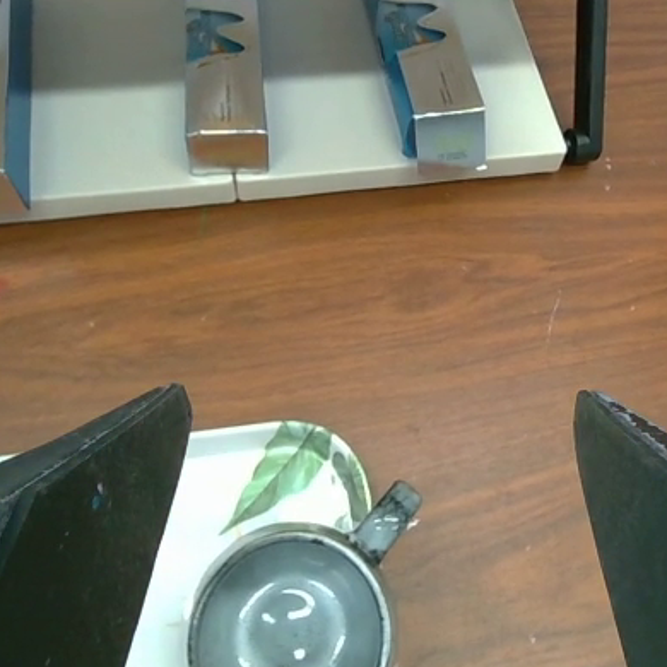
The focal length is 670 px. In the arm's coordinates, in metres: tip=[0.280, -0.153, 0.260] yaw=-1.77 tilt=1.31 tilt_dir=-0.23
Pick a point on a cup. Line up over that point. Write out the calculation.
Cup: pixel (289, 631)
Spot straight below the gripper: (340, 539)
Error right in the image ≈ -0.023 m
Error up in the image ≈ -0.046 m
Image right, in the arm's axes = (cos(yaw), sin(yaw)) = (cos(-1.77), sin(-1.77)) = (-0.198, -0.980)
Image up, in the arm's axes = (-sin(yaw), cos(yaw)) = (0.980, -0.198)
Move = error right * image right + error up * image up = -0.023 * (-0.198, -0.980) + (-0.046) * (0.980, -0.198) = (-0.041, 0.032) m
New position = tip + move = (0.280, -0.153) + (-0.041, 0.032) = (0.239, -0.121) m
Length of the move = sqrt((-0.041)^2 + 0.032^2) = 0.052 m
Lined up before moving (within 0.02 m)? 0.052 >= 0.02, so no
